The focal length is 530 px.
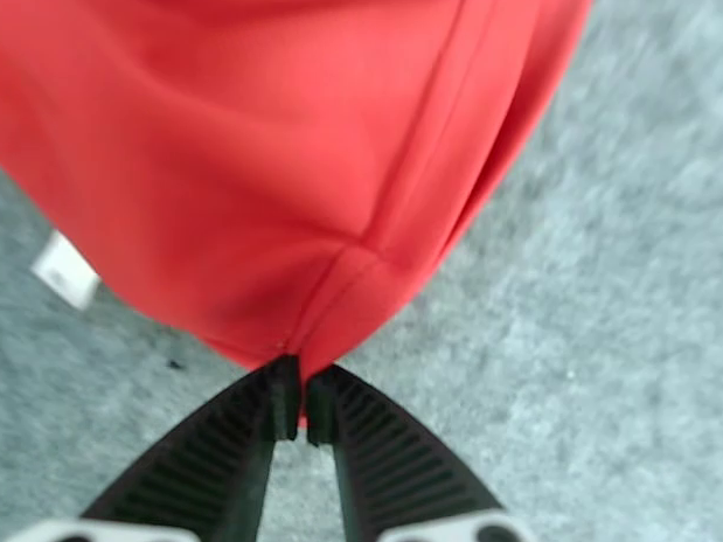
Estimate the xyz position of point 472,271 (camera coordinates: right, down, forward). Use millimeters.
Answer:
(27, 0, 130)

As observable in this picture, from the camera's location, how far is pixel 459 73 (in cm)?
11.7

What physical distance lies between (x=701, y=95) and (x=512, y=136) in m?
0.04

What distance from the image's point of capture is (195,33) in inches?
4.61

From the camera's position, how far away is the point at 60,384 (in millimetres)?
134

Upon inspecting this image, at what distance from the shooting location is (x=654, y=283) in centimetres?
13.0

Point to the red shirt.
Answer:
(251,168)

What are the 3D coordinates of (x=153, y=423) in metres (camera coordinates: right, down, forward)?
(-0.053, 0.039, 0.135)

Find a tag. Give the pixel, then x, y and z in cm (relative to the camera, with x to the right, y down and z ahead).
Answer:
[63, 271], at (-7.4, 0.0, 13.2)

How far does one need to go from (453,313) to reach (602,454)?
5.2 centimetres

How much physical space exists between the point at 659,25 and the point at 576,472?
0.356 feet

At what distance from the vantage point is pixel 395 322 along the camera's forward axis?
0.433 feet

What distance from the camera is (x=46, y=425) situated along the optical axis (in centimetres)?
13.6

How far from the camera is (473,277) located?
131 mm

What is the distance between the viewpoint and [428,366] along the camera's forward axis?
0.438 ft

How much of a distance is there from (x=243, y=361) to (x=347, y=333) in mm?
26
